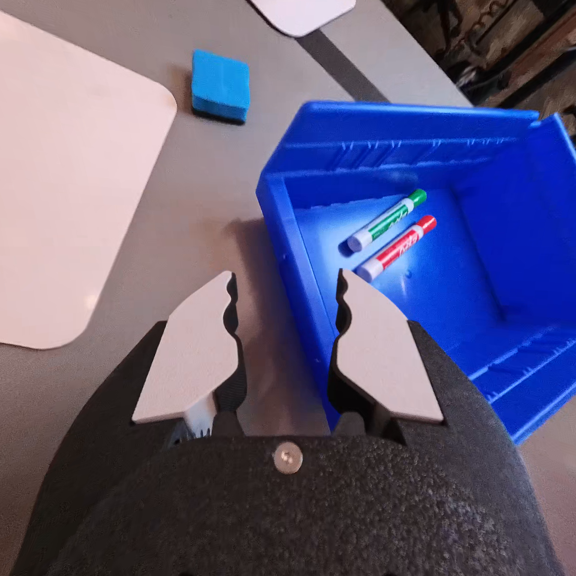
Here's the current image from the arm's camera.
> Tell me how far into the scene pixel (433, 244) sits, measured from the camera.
Around 28.6 centimeters.
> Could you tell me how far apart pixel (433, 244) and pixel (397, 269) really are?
My estimate is 6.9 centimeters.
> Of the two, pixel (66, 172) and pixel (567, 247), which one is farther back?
Pixel (567, 247) is more distant.
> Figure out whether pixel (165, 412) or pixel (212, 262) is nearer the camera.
Should be pixel (165, 412).
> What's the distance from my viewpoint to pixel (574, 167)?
Somewhere near 22.6 centimeters.
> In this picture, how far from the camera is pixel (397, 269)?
Its depth is about 26.0 centimeters.
